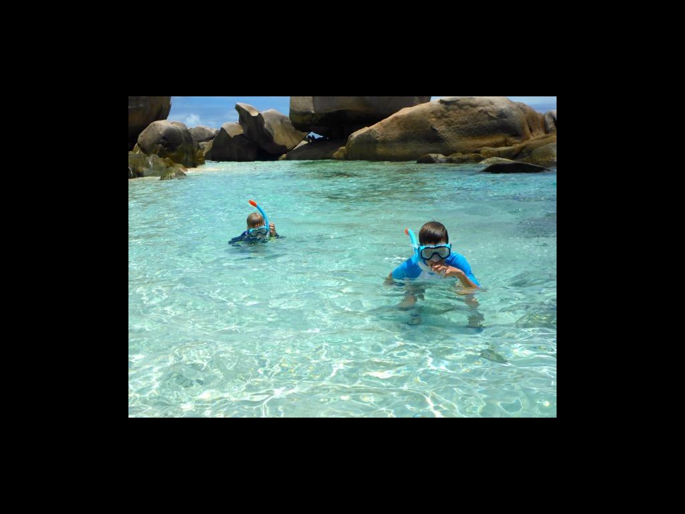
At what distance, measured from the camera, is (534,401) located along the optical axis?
305cm

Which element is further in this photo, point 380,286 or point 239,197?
point 239,197

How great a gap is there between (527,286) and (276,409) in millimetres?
2841

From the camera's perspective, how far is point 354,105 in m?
25.0

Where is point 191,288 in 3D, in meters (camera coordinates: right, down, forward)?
(-1.36, 0.28, 5.23)

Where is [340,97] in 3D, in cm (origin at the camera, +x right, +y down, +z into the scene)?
(-7, -678, 2472)

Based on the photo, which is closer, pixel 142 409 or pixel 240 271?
pixel 142 409

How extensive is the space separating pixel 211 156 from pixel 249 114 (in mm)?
3626

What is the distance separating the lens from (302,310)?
4.55 m

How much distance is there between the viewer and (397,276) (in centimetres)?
471

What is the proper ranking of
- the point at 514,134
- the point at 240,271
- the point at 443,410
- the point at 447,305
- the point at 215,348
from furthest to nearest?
1. the point at 514,134
2. the point at 240,271
3. the point at 447,305
4. the point at 215,348
5. the point at 443,410

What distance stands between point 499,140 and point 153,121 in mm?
14257

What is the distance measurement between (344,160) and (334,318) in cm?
1992

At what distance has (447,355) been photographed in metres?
3.61

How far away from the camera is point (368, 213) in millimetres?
9320

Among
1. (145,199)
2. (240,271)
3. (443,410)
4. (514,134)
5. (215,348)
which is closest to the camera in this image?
(443,410)

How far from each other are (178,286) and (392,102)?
2135 cm

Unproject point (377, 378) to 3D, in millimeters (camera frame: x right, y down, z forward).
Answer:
(202, 697, 3340)

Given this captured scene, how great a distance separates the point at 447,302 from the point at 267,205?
730 cm

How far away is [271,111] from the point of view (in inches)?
1143

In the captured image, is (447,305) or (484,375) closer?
(484,375)

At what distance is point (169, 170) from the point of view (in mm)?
17641

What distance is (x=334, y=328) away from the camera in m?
4.14
